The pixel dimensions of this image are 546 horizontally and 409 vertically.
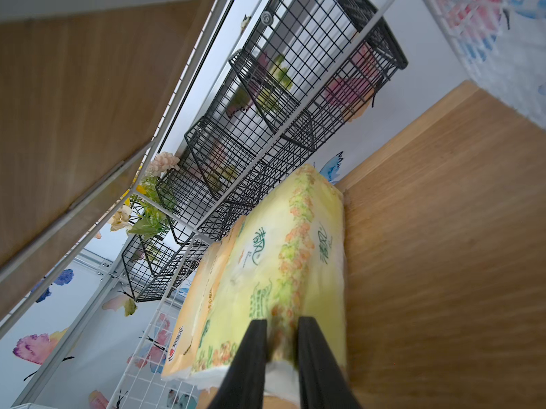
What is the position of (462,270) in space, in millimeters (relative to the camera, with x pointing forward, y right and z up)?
(93, 78, -25)

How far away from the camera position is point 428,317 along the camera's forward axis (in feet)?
0.308

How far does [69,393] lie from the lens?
0.546 meters

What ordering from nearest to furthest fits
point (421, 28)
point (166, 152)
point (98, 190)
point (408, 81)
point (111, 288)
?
point (98, 190) < point (421, 28) < point (408, 81) < point (166, 152) < point (111, 288)

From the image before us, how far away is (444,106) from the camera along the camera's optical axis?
0.498 feet

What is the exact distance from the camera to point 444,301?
0.092 meters

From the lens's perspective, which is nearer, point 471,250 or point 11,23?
point 11,23

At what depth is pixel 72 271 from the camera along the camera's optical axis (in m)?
0.657

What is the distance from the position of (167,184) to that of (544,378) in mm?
436

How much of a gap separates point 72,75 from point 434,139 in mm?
183

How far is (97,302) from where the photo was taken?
640 millimetres

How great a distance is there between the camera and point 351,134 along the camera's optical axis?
0.402 meters

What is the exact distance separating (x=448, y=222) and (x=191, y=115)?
364 mm

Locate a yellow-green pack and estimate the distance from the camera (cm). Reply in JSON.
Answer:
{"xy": [287, 255], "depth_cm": 11.7}

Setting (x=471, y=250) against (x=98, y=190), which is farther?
(x=98, y=190)

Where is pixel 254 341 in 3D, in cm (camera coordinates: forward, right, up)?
(7.8, -0.6, -4.3)

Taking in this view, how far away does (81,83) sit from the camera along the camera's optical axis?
8.6 centimetres
